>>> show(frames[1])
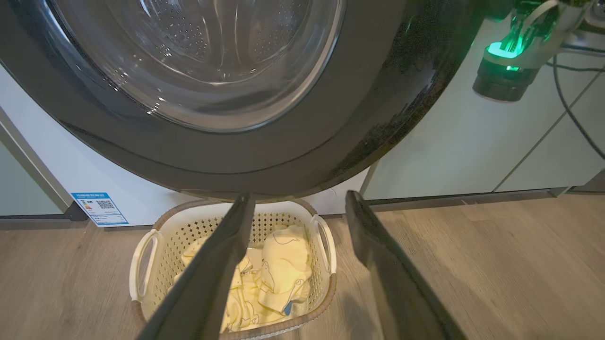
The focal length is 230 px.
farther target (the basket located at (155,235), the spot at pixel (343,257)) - the spot at pixel (343,257)
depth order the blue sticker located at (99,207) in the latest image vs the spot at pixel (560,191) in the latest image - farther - the spot at pixel (560,191) in the latest image
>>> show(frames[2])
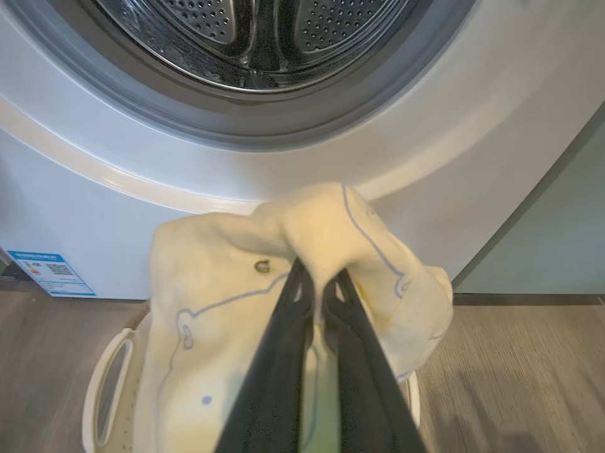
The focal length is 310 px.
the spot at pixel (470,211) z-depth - 32.6 cm
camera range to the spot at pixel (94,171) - 29.4 cm
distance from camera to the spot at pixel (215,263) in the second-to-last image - 7.1 cm
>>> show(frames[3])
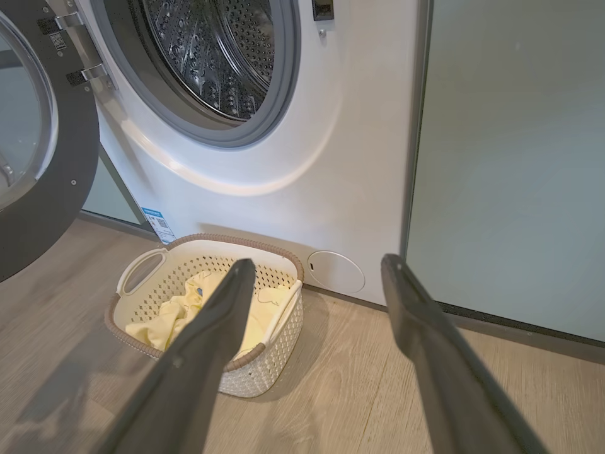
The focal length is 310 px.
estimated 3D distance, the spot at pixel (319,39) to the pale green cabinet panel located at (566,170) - 28.8 cm
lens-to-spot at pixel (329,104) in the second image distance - 25.6 cm
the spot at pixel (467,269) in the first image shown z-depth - 56.2 cm
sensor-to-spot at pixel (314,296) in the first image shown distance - 39.3 cm
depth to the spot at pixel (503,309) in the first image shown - 49.4 cm
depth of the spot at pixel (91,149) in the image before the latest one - 28.8 cm
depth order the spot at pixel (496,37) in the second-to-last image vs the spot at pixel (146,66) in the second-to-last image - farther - the spot at pixel (146,66) in the second-to-last image
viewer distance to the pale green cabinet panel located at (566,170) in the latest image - 28.9 cm
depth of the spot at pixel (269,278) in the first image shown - 42.4 cm
